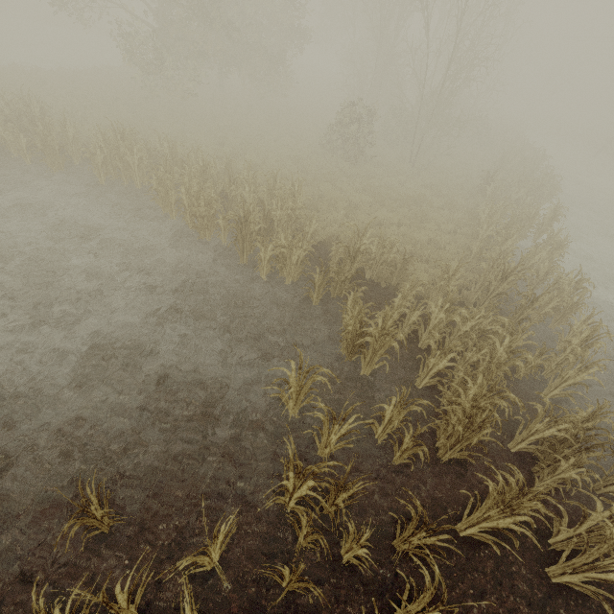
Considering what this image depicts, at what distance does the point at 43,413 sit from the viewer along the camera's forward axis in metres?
5.45

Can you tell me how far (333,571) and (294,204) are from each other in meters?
8.60

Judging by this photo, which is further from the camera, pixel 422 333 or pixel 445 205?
pixel 445 205

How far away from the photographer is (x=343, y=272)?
835cm

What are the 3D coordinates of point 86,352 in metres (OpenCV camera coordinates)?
(-4.64, 0.96, 6.46)

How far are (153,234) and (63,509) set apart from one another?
25.4 feet

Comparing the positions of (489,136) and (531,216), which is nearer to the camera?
(531,216)

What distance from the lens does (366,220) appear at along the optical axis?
12.7 m

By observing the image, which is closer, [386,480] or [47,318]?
[386,480]

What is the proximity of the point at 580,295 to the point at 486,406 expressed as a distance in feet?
21.7

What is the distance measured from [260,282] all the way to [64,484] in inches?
238

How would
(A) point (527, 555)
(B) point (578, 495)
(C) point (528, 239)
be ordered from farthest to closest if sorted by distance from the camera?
(C) point (528, 239)
(B) point (578, 495)
(A) point (527, 555)

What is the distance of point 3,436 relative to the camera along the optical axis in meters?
5.07

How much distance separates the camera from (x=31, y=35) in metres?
33.9

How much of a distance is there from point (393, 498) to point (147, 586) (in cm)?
387

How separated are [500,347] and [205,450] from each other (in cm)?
684

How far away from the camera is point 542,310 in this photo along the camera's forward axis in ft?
30.3

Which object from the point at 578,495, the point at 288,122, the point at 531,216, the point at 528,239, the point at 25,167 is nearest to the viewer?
the point at 578,495

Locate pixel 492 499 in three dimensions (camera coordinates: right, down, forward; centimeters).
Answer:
(269, 278, 444)

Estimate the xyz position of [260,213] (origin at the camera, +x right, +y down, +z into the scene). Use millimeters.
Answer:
(-1419, -2852, 9359)

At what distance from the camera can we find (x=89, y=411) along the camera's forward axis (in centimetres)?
560

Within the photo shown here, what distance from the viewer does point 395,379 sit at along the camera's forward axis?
7289 millimetres
